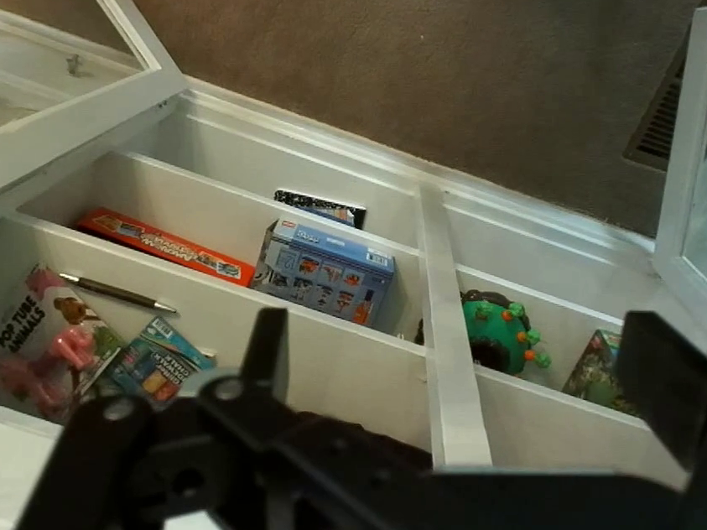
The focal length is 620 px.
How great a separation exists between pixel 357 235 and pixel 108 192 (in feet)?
1.327

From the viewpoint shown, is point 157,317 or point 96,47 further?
point 96,47

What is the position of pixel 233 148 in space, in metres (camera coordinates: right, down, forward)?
(-0.244, -0.236, 1.244)

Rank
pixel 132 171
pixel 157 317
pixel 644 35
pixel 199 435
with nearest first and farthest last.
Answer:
pixel 199 435, pixel 157 317, pixel 132 171, pixel 644 35

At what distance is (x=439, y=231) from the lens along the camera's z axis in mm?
1037

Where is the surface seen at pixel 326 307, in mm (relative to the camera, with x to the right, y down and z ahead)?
(-42, 66, 959)

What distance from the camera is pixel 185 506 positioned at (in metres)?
0.115

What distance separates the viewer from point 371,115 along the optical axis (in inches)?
51.83

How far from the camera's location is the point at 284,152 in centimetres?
124.1

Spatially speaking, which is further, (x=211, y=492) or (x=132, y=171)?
(x=132, y=171)

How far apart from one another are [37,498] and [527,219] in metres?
1.295

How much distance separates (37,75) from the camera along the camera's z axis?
102.1cm

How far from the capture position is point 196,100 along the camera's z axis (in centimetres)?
122.9

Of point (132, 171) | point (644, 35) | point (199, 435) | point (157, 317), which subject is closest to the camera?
point (199, 435)

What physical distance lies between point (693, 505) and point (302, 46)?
1288 mm

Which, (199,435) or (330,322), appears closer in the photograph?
(199,435)

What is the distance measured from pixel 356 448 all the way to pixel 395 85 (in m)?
1.266

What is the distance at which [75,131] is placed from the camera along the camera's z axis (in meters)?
0.792

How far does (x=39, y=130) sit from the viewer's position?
72.6 cm

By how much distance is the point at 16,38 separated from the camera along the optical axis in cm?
117.0

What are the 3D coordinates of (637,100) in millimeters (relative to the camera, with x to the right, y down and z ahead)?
(580, -337, 1280)

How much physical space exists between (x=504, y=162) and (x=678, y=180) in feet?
1.100

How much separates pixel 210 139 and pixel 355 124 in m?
0.308
